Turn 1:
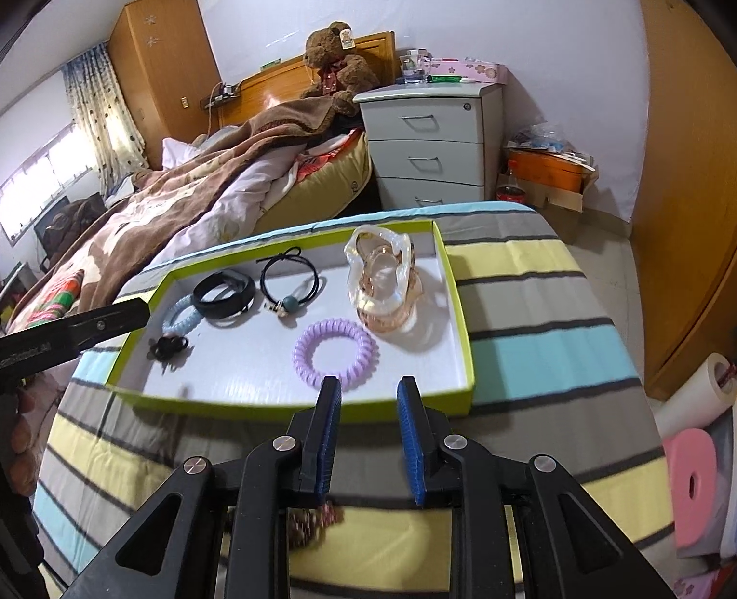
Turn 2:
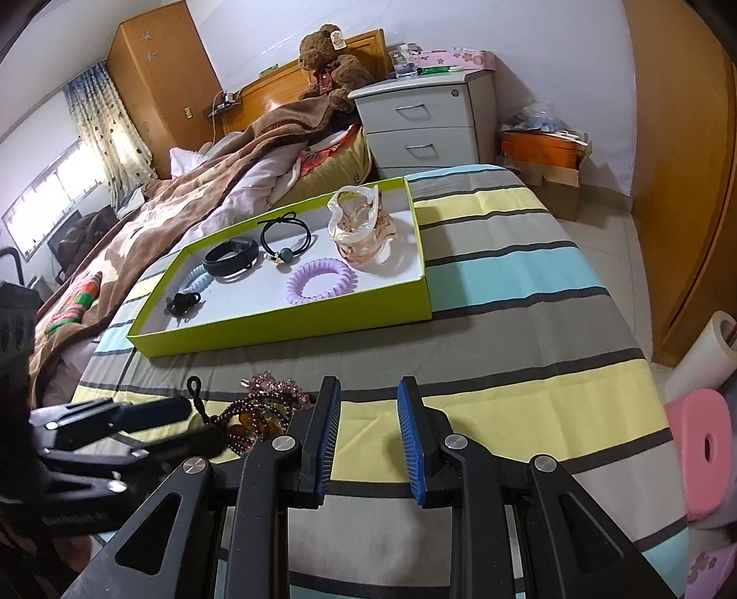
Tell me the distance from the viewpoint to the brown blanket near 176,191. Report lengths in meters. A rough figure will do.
Around 1.20 metres.
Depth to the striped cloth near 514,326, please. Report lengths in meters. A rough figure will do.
Around 0.16 metres.
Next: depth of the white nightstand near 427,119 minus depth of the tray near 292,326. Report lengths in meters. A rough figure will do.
Around 0.59 metres.
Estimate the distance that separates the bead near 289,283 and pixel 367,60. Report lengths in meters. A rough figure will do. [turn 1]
Around 1.20 metres.
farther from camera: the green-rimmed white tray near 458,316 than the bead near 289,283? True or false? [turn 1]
False.
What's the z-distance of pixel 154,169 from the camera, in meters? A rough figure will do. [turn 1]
Around 1.89 metres.
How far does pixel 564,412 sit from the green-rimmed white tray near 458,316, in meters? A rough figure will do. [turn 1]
Around 0.09 metres.
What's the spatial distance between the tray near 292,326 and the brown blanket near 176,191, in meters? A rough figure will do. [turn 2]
Around 1.48 metres.
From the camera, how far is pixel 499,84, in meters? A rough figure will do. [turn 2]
Around 0.88 metres.
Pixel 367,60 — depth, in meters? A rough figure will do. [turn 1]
Around 0.94 metres.
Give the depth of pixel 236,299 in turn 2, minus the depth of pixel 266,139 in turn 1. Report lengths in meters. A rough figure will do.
-0.53 metres.
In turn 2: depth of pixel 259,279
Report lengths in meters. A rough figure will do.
Around 0.26 metres.
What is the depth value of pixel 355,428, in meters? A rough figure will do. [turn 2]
Around 0.14 metres.
